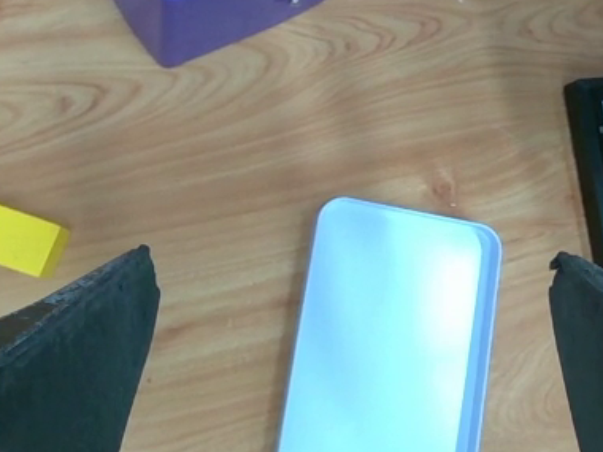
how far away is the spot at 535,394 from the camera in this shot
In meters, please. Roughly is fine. Looks like 0.37 meters.
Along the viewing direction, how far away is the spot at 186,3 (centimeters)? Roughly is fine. Close to 30 centimeters.
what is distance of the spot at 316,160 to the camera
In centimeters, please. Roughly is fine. I'd estimate 36 centimeters.
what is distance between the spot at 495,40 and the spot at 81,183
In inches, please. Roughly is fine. approx 9 inches
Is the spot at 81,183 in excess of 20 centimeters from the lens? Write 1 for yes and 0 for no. 1
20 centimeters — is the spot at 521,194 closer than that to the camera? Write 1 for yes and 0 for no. 0
